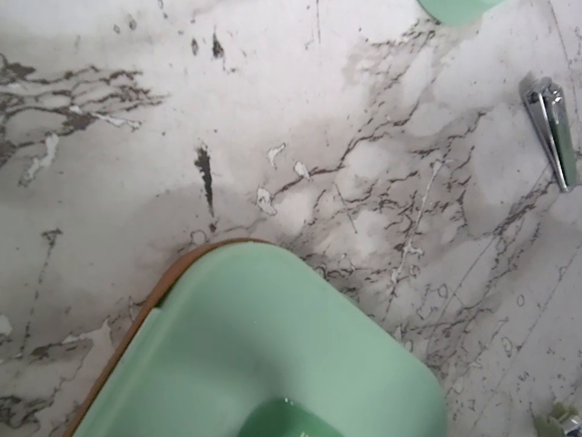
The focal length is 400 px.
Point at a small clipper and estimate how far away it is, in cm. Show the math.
Pixel: (542, 95)
Edges: (537, 80), (576, 179)
Size in the image = √((576 − 537)² + (179 − 80)²) = 106 px
True size ≈ 4.9 cm
Depth = focal length × true size / size in the image = 400 × 4.9 / 106 = 18.5 cm
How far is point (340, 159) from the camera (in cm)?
13.7
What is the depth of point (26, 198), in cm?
10.0
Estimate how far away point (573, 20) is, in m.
0.19
